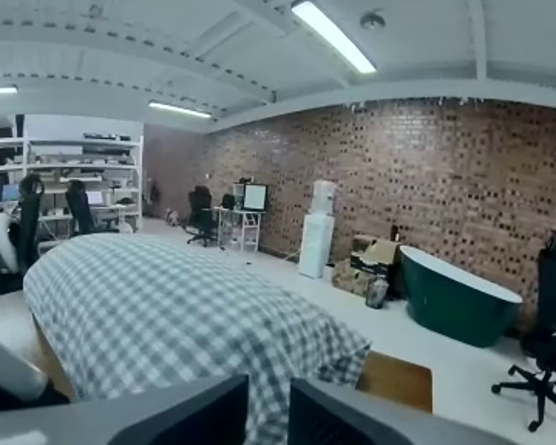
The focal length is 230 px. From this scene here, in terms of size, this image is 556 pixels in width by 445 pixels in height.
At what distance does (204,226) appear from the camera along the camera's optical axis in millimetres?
4021

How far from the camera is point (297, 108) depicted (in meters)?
3.471

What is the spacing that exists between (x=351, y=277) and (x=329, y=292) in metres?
0.295

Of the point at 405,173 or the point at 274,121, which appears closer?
the point at 405,173

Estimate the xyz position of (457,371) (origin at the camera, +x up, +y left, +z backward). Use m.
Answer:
(-1.004, -1.297, -1.217)

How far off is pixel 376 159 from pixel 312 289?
67.32 inches

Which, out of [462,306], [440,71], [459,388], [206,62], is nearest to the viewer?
[459,388]

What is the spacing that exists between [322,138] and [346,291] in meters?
2.054

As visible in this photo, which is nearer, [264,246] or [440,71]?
[440,71]

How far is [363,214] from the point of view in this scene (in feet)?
9.209

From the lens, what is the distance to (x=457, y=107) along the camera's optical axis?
210.5cm

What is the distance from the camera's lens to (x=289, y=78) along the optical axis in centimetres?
338.8

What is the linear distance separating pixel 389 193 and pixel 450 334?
1621 mm

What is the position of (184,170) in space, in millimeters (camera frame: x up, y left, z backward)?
(1310, 2271, -5581)

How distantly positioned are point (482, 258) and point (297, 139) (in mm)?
2810

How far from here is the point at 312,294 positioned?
2414mm

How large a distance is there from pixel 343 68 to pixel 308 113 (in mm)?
796

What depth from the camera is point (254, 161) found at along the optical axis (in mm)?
4040

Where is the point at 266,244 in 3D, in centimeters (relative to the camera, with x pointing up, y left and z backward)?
(-36.0, 18.9, -381.7)

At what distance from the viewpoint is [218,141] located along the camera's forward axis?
4.687m

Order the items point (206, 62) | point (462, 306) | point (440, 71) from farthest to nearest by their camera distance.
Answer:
point (206, 62), point (440, 71), point (462, 306)

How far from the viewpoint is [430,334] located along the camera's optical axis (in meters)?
1.724

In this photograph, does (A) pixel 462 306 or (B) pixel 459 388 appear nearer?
(B) pixel 459 388
